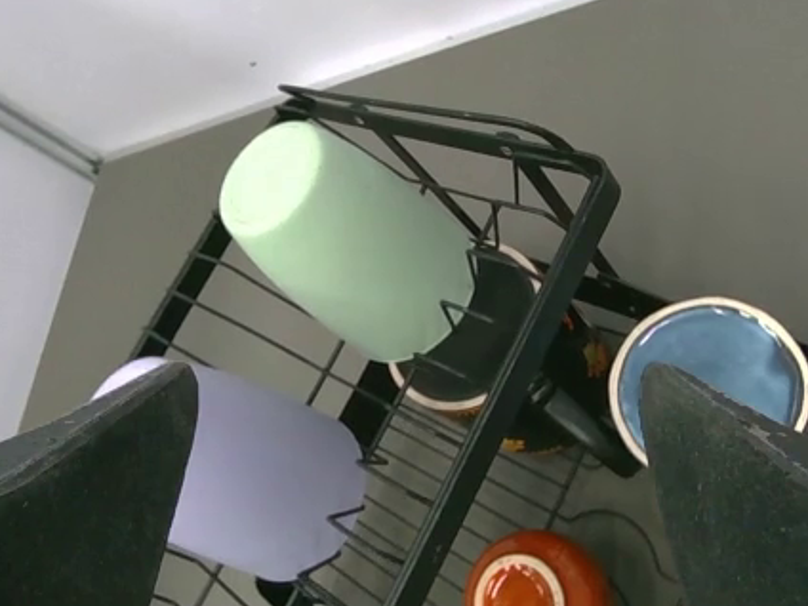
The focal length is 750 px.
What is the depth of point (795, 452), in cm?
9.6
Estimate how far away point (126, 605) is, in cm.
11.5
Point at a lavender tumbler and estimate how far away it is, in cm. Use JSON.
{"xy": [275, 467], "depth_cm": 29.2}
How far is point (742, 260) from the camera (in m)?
0.493
